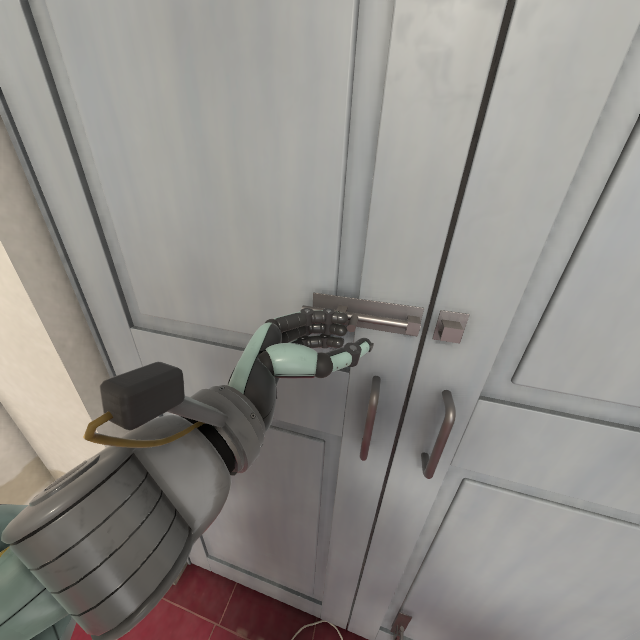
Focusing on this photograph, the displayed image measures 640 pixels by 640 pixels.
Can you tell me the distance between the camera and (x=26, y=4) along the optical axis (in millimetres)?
287

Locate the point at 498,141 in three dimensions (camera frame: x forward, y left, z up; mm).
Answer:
(225, -159, 159)

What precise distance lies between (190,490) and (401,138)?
327 millimetres

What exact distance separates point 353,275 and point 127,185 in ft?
1.09

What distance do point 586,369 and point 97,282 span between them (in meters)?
0.72

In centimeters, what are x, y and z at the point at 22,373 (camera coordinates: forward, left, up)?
(51.9, 61.1, -11.0)

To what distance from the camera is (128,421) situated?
95 mm

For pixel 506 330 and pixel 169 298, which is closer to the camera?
pixel 506 330

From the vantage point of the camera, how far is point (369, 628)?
75.7 cm

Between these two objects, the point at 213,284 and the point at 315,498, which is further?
the point at 315,498

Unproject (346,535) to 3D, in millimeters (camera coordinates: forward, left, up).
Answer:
(571, -60, -487)

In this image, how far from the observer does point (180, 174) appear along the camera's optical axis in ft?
1.05

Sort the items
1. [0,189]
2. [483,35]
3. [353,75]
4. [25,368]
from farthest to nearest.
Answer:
1. [25,368]
2. [0,189]
3. [353,75]
4. [483,35]

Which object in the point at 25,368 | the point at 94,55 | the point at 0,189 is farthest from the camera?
the point at 25,368

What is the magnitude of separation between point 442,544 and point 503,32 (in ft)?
2.44

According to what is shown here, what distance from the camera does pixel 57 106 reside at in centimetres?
32.5

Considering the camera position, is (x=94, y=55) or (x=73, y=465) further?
(x=73, y=465)

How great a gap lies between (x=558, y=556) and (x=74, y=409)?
94.4 centimetres

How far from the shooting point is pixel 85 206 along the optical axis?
376mm

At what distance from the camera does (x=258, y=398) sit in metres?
0.19

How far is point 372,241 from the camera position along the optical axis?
11.38 inches

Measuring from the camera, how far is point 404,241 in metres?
0.28

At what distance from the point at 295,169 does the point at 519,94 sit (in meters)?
0.21
